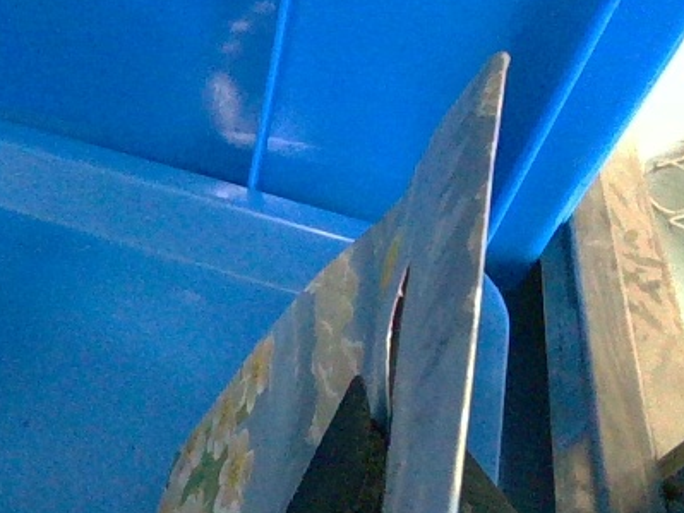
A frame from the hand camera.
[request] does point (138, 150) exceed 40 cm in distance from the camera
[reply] Nope
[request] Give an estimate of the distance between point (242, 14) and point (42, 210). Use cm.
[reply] About 12.5 cm
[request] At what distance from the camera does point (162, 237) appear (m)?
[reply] About 0.284 m
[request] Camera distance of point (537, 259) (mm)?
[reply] About 294 mm
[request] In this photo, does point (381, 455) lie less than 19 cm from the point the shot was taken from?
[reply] Yep
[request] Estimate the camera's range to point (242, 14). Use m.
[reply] About 0.233 m
